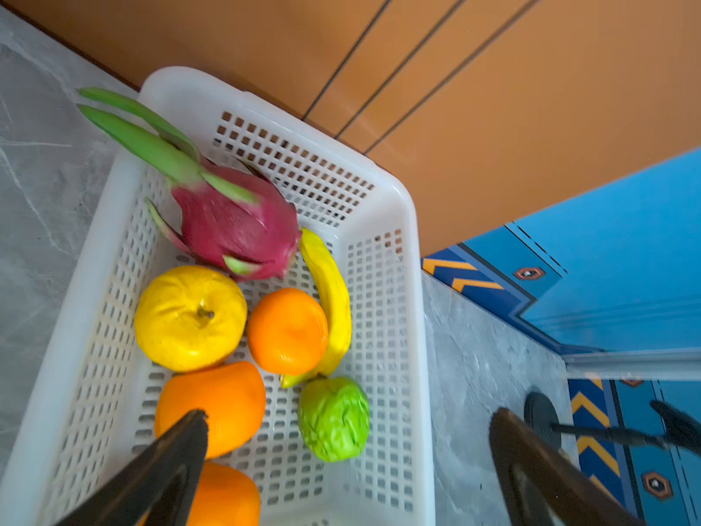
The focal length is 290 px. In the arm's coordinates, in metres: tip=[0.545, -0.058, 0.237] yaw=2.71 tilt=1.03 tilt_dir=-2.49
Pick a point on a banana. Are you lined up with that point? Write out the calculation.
Banana: at (326, 275)
Spot straight below the gripper: (221, 406)
Error right in the picture ≈ 0.101 m
Error up in the picture ≈ 0.118 m
Picture right, in the arm's axes = (cos(yaw), sin(yaw)) = (cos(2.71), sin(2.71)) = (-0.908, 0.418)
Picture up, in the arm's axes = (-sin(yaw), cos(yaw)) = (-0.418, -0.908)
Move = error right × picture right + error up × picture up = 0.101 × (-0.908, 0.418) + 0.118 × (-0.418, -0.908) = (-0.141, -0.065) m
Target = tip + move = (0.545, -0.058) + (-0.141, -0.065) = (0.404, -0.123) m
Length of the move = √((-0.141)² + (-0.065)²) = 0.155 m
Lined up (within 0.02 m)? 0.155 ≥ 0.02, so no
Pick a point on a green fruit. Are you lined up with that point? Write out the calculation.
Green fruit: at (335, 402)
Spot straight below the gripper: (221, 406)
Error right in the picture ≈ 0.096 m
Error up in the picture ≈ -0.001 m
Picture right, in the arm's axes = (cos(yaw), sin(yaw)) = (cos(2.71), sin(2.71)) = (-0.908, 0.418)
Picture up, in the arm's axes = (-sin(yaw), cos(yaw)) = (-0.418, -0.908)
Move = error right × picture right + error up × picture up = 0.096 × (-0.908, 0.418) + (-0.001) × (-0.418, -0.908) = (-0.087, 0.041) m
Target = tip + move = (0.545, -0.058) + (-0.087, 0.041) = (0.458, -0.017) m
Length of the move = √((-0.087)² + 0.041²) = 0.096 m
Lined up (within 0.02 m)? 0.096 ≥ 0.02, so no
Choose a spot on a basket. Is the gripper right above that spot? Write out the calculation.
Basket: at (86, 424)
Spot straight below the gripper: (221, 406)
Error right in the picture ≈ -0.070 m
Error up in the picture ≈ -0.007 m
Picture right, in the arm's axes = (cos(yaw), sin(yaw)) = (cos(2.71), sin(2.71)) = (-0.908, 0.418)
Picture up, in the arm's axes = (-sin(yaw), cos(yaw)) = (-0.418, -0.908)
Move = error right × picture right + error up × picture up = -0.070 × (-0.908, 0.418) + (-0.007) × (-0.418, -0.908) = (0.066, -0.023) m
Target = tip + move = (0.545, -0.058) + (0.066, -0.023) = (0.611, -0.081) m
Length of the move = √(0.066² + (-0.023)²) = 0.070 m
Lined up (within 0.02 m)? 0.070 ≥ 0.02, so no
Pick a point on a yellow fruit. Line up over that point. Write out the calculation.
Yellow fruit: at (192, 303)
Spot straight below the gripper: (221, 406)
Error right in the picture ≈ -0.030 m
Error up in the picture ≈ 0.062 m
Picture right, in the arm's axes = (cos(yaw), sin(yaw)) = (cos(2.71), sin(2.71)) = (-0.908, 0.418)
Picture up, in the arm's axes = (-sin(yaw), cos(yaw)) = (-0.418, -0.908)
Move = error right × picture right + error up × picture up = -0.030 × (-0.908, 0.418) + 0.062 × (-0.418, -0.908) = (0.001, -0.069) m
Target = tip + move = (0.545, -0.058) + (0.001, -0.069) = (0.546, -0.127) m
Length of the move = √(0.001² + (-0.069)²) = 0.069 m
Lined up already (within 0.02 m)? 0.069 ≥ 0.02, so no
